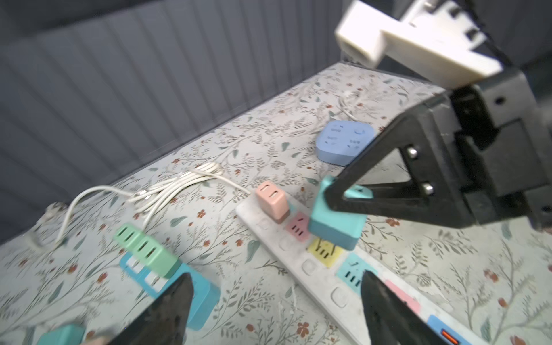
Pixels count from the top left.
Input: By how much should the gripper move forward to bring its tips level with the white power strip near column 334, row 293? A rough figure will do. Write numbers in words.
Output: Sixty-nine millimetres
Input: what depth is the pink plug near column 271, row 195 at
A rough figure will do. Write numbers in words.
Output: Two hundred fifty-five millimetres
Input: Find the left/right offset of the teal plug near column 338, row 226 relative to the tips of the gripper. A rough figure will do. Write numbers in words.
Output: Fifty millimetres right
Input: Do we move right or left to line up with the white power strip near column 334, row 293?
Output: Right
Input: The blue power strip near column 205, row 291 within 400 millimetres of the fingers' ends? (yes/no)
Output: Yes
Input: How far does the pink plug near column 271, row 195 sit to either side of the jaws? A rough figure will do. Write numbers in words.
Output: Four millimetres left
